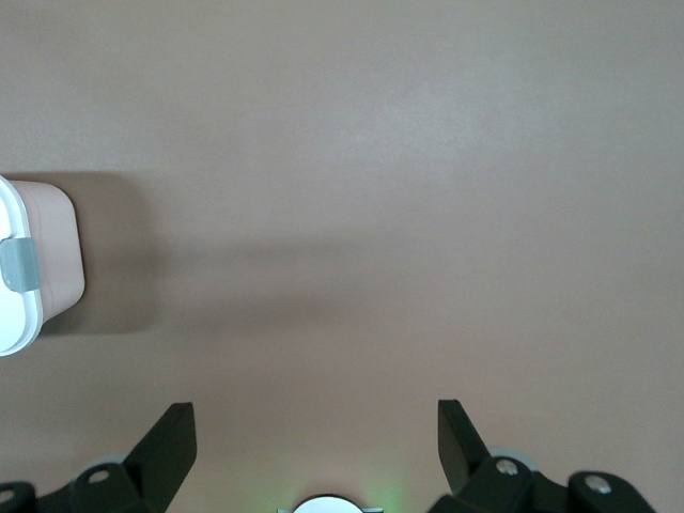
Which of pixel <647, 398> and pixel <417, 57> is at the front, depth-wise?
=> Pixel <417, 57>, it seems.
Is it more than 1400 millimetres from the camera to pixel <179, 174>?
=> no
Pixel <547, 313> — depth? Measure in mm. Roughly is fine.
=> It's 638 millimetres away.
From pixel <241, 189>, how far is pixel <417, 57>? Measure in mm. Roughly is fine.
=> I'd say 314 millimetres.
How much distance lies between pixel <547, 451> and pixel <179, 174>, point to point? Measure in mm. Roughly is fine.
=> roughly 741 millimetres
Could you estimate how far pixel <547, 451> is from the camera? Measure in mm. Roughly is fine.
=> About 685 millimetres.
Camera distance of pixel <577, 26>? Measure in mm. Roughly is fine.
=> Depth: 558 millimetres.
